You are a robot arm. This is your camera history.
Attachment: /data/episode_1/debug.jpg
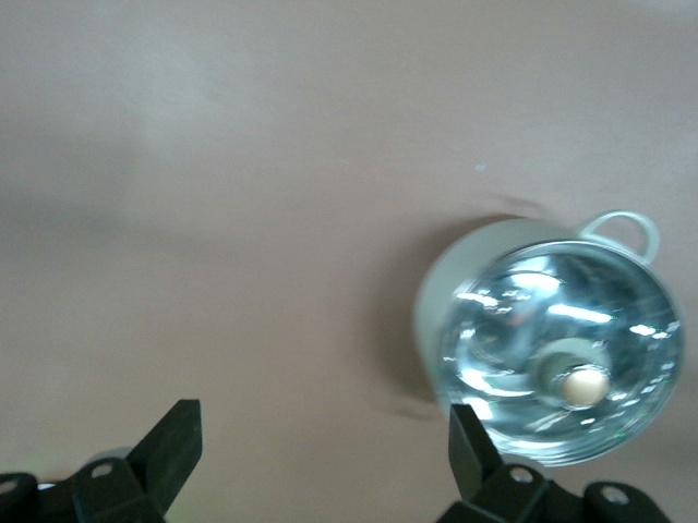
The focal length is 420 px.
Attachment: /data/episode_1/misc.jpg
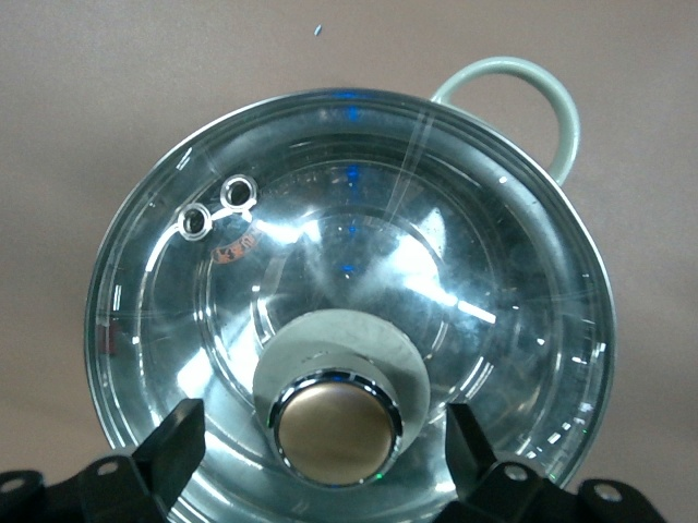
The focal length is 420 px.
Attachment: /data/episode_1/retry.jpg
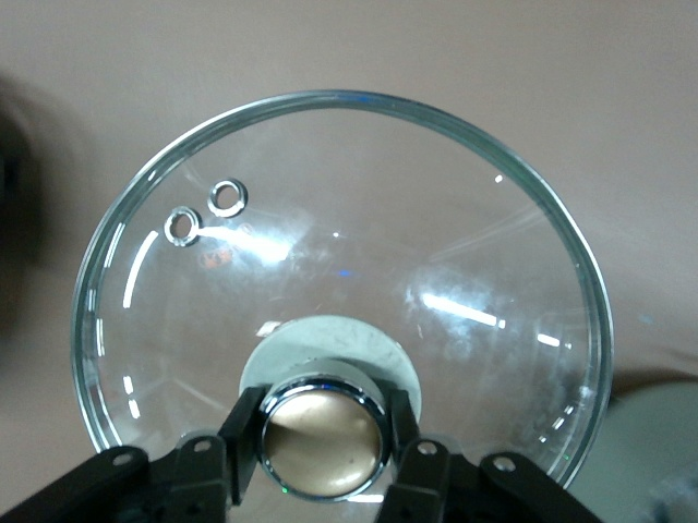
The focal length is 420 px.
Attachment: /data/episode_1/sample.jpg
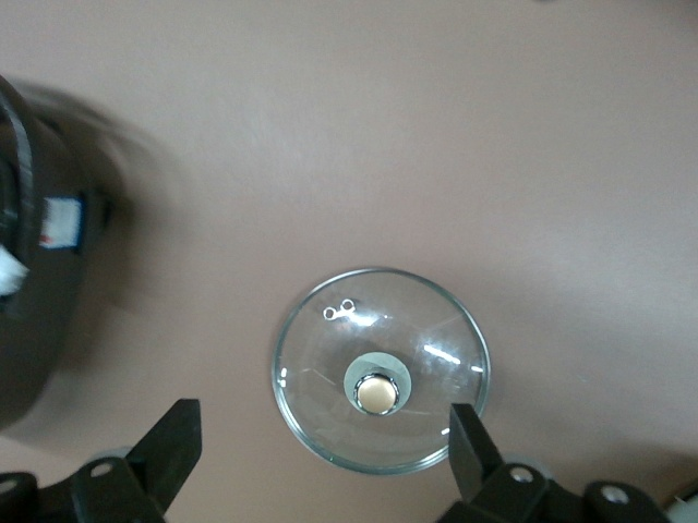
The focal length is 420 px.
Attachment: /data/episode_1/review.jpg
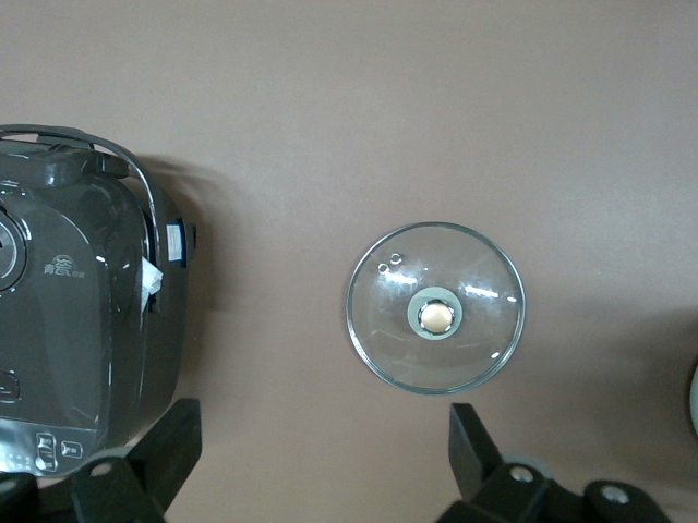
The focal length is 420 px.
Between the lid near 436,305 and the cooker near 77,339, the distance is 39.6 cm.
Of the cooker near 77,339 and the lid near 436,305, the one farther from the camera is the lid.
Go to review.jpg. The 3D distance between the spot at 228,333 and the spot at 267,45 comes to 41.0 cm.
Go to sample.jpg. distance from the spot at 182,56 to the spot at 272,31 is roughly 10.0 cm
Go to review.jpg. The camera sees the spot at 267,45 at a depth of 57.7 cm.
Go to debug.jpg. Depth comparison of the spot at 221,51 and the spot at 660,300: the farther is the spot at 221,51.
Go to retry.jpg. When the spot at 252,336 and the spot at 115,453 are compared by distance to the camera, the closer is the spot at 115,453.
